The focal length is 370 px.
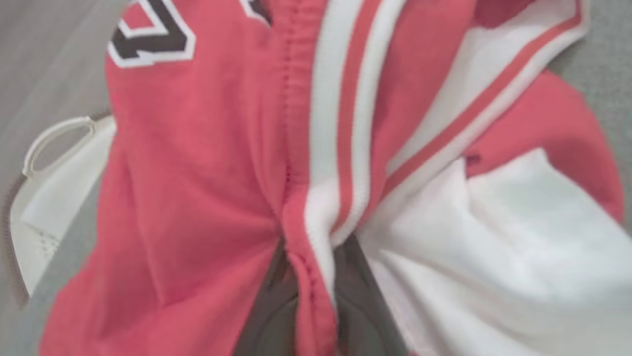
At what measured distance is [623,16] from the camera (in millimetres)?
133

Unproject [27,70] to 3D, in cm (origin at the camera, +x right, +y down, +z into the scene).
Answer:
(-65.4, -24.4, 82.7)

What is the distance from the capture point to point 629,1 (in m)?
0.136

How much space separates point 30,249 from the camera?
0.429 meters

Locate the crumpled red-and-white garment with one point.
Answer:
(193, 167)

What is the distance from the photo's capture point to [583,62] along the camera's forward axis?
12.5cm

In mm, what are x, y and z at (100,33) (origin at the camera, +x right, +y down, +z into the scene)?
(-486, -324, 836)

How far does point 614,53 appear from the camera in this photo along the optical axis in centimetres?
12.6

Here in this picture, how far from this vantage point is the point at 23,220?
18.11 inches

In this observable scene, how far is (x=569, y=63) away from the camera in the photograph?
126mm

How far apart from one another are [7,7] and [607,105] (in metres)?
1.297

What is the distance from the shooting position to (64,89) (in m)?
0.782
